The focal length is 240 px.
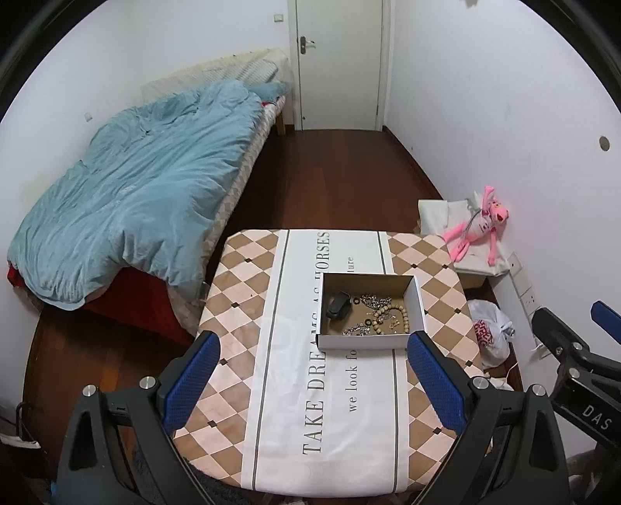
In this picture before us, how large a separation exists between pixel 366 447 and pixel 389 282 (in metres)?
0.303

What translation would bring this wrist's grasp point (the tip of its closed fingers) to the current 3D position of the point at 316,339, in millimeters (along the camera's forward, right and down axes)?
(243, 9, 87)

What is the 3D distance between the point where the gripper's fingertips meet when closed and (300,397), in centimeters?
29.2

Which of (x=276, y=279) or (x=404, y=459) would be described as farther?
(x=276, y=279)

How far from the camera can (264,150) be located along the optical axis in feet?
6.391

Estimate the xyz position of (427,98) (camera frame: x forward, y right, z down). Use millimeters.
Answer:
(1195, 794, -1131)

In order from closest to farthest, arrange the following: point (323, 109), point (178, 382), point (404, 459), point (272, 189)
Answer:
1. point (178, 382)
2. point (404, 459)
3. point (272, 189)
4. point (323, 109)

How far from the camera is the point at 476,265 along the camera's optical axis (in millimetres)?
824

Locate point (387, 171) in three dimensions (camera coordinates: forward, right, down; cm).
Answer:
(167.6, 59.0, -71.5)

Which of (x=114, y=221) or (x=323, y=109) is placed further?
(x=323, y=109)

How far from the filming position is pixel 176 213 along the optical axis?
18.60 inches

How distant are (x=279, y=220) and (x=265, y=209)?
145 mm

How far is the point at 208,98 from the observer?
52.75 inches

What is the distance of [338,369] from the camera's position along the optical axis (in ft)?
1.262

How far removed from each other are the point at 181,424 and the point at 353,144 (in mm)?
2299

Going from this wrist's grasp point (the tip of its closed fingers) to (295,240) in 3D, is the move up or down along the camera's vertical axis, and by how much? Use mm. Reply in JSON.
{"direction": "up", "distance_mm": 93}

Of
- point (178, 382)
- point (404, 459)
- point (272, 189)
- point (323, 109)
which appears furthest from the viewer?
point (323, 109)

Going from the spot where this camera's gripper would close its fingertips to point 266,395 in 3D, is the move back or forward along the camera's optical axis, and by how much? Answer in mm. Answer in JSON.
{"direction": "forward", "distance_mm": 224}

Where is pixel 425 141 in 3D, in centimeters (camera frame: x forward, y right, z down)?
(139.4, 81.6, -87.3)

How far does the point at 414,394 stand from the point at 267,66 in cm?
238.4

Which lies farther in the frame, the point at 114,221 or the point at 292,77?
the point at 292,77

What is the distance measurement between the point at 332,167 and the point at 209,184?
130.2cm

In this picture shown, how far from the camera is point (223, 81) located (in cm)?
136.6

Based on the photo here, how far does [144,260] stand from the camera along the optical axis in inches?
16.88

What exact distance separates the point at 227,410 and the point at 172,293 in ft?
1.056

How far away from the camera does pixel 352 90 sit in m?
1.884

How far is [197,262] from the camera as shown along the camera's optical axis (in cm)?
50.4
